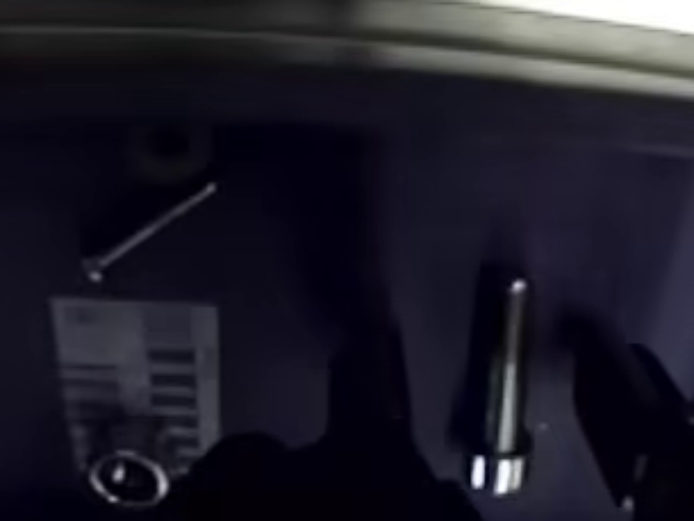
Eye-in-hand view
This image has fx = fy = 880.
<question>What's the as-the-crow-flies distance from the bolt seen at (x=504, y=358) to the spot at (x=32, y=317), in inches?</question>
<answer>3.9in</answer>
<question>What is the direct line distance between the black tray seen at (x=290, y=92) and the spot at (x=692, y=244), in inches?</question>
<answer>3.5in</answer>
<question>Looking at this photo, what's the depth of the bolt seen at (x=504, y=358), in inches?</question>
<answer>6.9in</answer>
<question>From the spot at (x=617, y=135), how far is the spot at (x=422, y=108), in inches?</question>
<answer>1.3in</answer>
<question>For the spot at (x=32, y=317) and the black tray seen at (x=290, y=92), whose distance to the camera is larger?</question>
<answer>The spot at (x=32, y=317)</answer>
